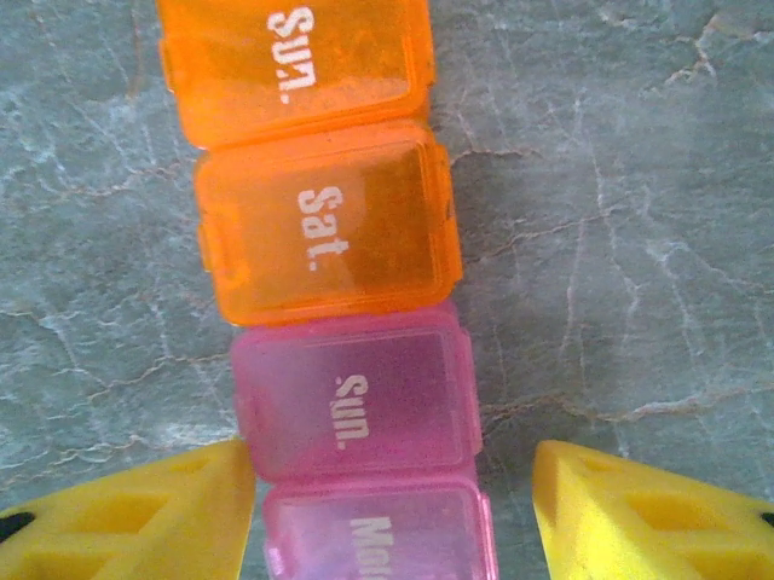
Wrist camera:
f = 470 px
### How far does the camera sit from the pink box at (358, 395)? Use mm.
Approx. 70 mm.

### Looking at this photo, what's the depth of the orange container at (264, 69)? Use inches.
Approx. 2.8 in.

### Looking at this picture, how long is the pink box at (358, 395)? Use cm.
Approx. 3.9 cm.

